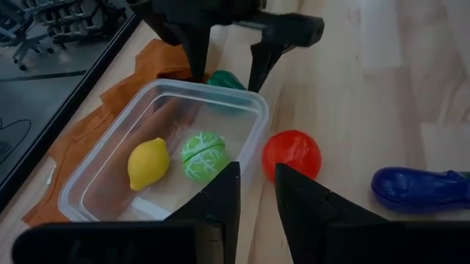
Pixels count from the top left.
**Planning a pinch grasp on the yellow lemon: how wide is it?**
about 4.5 centimeters

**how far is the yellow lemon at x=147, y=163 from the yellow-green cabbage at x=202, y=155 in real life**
about 6.9 centimeters

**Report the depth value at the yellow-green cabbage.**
about 23.1 centimeters

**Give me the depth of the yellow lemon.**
about 25.7 centimeters

